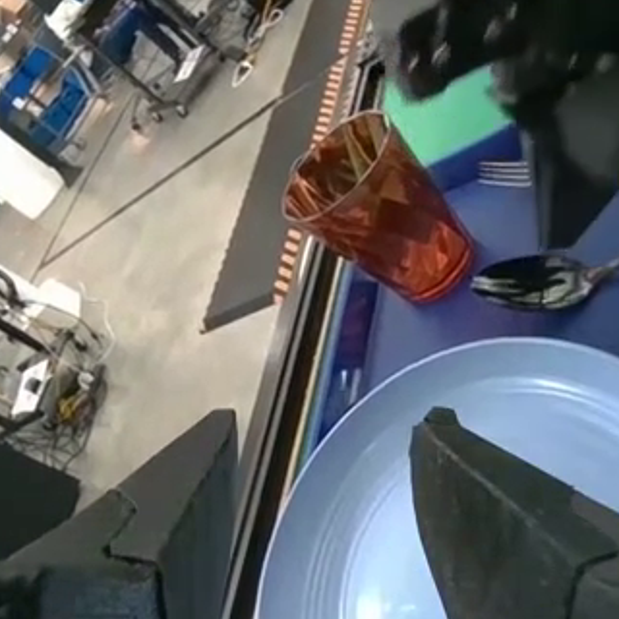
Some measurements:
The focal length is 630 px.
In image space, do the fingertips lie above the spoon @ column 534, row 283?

No.

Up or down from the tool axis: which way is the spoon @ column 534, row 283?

Shift down.

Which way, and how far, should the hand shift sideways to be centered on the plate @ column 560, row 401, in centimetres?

It's 13.7 centimetres right.

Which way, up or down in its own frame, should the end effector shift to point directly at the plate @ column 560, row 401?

It's down in the gripper's frame.

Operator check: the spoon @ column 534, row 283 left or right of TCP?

Right, no doubt.

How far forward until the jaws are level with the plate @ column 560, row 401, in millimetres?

188 millimetres in the pointing direction.

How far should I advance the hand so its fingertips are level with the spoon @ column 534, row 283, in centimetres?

Roughly 25.8 centimetres ahead of the tips.

